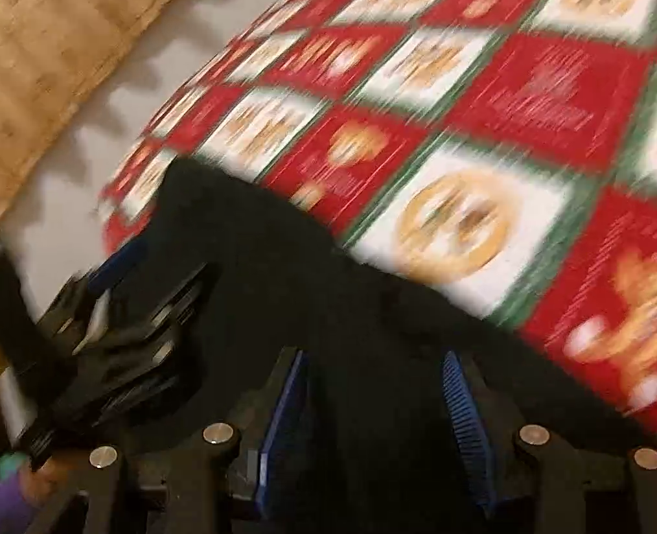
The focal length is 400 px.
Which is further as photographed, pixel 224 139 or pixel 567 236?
pixel 224 139

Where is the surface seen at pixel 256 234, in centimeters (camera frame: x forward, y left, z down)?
(21.1, 3.8, -1.7)

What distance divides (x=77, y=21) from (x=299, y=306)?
1.309m

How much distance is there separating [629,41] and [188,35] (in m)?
1.406

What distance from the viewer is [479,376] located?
0.314ft

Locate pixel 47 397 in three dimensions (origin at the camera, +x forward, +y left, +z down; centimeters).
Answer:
(15.7, 14.4, 6.6)

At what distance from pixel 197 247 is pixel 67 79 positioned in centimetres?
119.2

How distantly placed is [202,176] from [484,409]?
24.0cm

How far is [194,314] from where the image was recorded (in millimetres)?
208

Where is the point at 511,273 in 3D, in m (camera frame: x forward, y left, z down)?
(0.131, -0.065, 0.003)

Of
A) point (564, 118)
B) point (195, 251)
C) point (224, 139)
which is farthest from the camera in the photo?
point (224, 139)

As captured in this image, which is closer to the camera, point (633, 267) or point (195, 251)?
point (633, 267)

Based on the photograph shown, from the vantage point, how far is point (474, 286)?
137 mm

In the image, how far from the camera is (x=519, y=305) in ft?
0.407

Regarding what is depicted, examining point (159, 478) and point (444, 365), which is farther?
point (444, 365)

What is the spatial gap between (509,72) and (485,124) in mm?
44

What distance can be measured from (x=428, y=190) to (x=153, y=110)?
1354 millimetres

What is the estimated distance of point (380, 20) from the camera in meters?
0.306

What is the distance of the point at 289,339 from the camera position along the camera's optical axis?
0.166m

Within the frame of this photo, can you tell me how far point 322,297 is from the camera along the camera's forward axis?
0.167m

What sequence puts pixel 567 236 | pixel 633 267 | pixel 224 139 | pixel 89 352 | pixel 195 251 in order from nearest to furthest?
1. pixel 633 267
2. pixel 567 236
3. pixel 89 352
4. pixel 195 251
5. pixel 224 139

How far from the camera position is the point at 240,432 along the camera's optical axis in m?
0.082

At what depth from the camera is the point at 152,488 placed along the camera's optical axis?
0.218 feet
